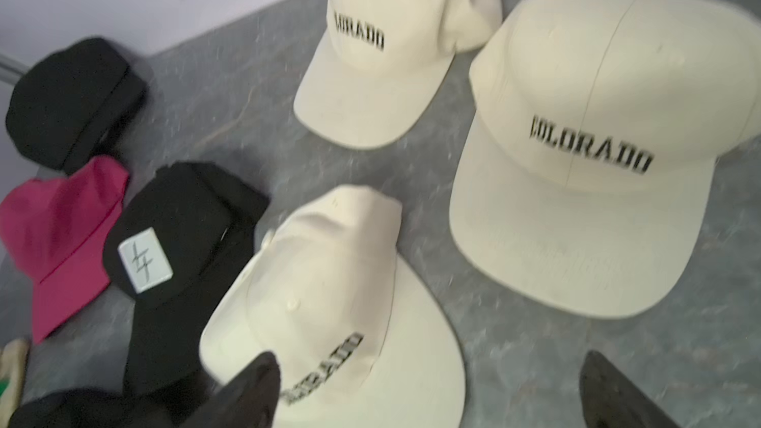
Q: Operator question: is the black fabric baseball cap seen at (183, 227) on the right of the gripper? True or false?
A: False
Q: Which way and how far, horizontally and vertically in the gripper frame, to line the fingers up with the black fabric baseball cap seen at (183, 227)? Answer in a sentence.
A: The in-plane displacement from the gripper axis to the black fabric baseball cap seen at (183, 227) amounts to 9.8 inches to the left and 4.2 inches down.
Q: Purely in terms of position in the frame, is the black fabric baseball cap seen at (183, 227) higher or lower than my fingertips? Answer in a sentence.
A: In the frame, the black fabric baseball cap seen at (183, 227) appears higher than the fingertips.
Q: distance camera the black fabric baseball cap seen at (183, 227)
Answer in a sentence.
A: Relative to the camera, the black fabric baseball cap seen at (183, 227) sits at a depth of 13.6 inches.
